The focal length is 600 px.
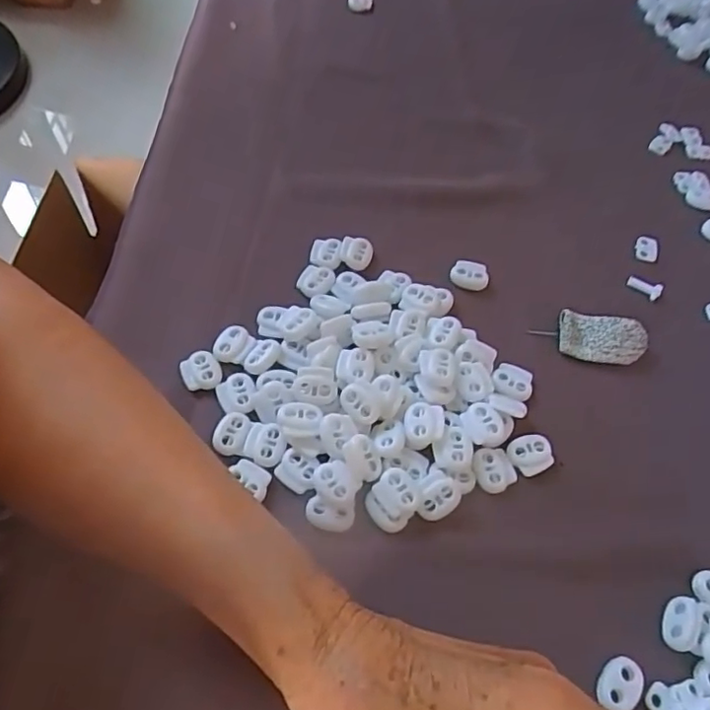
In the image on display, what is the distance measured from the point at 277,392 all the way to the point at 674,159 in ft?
1.099

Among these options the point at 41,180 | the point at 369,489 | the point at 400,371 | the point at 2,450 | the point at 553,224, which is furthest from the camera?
the point at 41,180

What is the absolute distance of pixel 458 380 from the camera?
30.6 centimetres

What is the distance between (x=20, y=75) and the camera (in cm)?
119.1

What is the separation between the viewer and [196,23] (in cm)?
48.7

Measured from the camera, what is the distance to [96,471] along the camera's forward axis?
0.231 metres

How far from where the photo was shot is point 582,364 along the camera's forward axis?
1.080 feet

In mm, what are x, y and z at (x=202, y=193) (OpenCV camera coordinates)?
(-139, -147, 545)

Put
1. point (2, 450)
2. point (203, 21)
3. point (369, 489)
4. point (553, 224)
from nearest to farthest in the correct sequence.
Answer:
point (2, 450)
point (369, 489)
point (553, 224)
point (203, 21)

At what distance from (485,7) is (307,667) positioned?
1.971ft

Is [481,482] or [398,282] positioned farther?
[398,282]

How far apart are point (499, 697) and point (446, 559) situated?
0.095 metres

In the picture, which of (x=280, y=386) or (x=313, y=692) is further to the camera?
(x=280, y=386)

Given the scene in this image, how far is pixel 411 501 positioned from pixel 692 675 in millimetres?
134

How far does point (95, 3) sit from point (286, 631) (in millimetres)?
1598

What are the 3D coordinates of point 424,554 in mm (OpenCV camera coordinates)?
(32, 92, 276)

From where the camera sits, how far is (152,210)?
0.578 m

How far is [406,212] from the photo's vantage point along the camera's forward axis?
0.399 metres

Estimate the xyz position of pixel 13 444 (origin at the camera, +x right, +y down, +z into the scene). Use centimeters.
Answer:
(-13.4, 3.5, 23.4)

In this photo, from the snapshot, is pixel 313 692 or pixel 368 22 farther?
pixel 368 22

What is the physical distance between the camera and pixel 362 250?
14.05 inches

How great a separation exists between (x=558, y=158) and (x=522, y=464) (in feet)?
0.849

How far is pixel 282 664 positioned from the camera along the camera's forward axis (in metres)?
0.193
